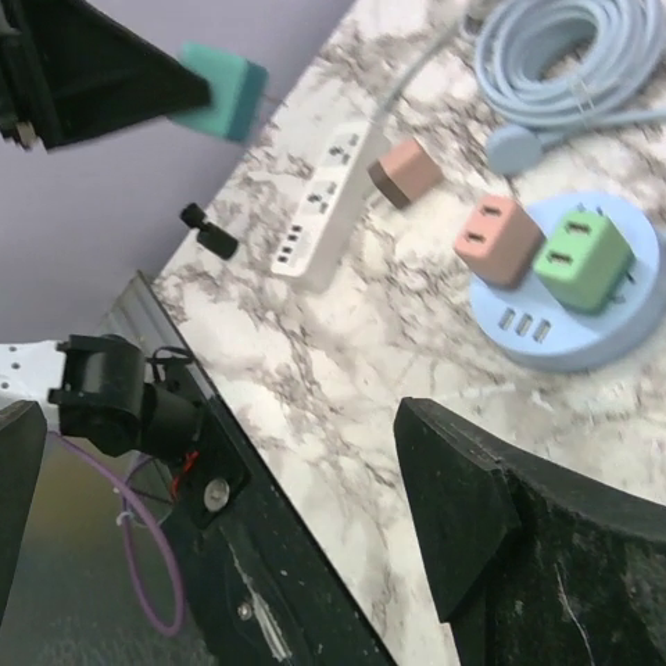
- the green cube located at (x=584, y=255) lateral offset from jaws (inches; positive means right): +7.0
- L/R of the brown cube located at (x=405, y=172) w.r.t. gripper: right
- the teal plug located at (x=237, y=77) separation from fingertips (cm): 21.9
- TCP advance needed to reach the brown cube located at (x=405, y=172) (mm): 323
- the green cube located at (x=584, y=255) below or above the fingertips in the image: above
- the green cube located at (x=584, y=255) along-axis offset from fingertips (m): 0.139
